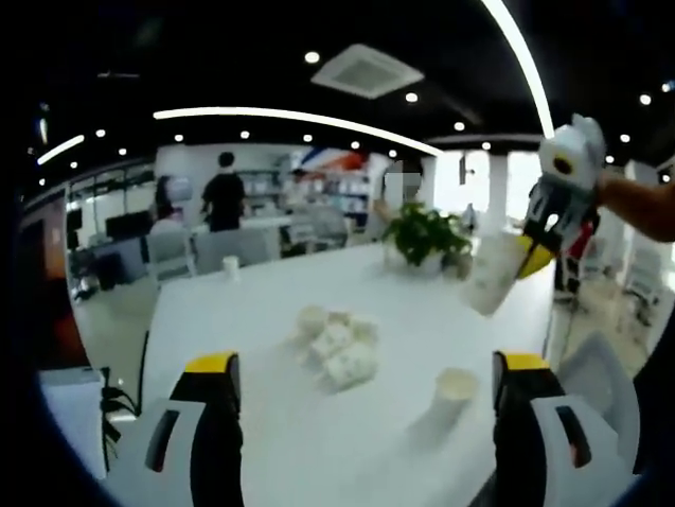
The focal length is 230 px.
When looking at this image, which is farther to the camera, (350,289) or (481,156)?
(481,156)

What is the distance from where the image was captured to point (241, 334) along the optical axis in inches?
20.79

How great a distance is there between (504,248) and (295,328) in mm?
520

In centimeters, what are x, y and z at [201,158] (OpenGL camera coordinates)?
(-299.9, 204.5, -395.2)

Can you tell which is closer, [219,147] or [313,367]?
[313,367]

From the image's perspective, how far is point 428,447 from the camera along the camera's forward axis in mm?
219

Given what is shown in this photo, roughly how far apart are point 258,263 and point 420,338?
1115 mm

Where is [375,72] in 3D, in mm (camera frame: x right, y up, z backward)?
(338, 1906, -1789)

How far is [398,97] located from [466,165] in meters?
2.246

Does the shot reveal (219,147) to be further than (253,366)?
Yes

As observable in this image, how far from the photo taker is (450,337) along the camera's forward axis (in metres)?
0.488

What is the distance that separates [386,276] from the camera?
3.118ft

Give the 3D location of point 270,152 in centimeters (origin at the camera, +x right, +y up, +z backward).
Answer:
(-165.3, 242.4, -490.2)

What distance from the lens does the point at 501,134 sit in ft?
10.721

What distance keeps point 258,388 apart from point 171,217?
2.384 meters

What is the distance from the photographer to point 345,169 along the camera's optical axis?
237.72 inches

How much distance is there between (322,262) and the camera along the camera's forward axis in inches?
45.77

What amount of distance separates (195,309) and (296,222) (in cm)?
238.9

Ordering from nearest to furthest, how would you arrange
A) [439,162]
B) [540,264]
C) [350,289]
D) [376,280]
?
[540,264], [350,289], [376,280], [439,162]

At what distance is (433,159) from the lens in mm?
5848

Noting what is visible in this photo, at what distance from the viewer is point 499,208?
14.524 feet

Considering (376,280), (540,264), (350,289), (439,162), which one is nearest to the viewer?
(540,264)

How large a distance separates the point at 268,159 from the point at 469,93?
442.6 cm
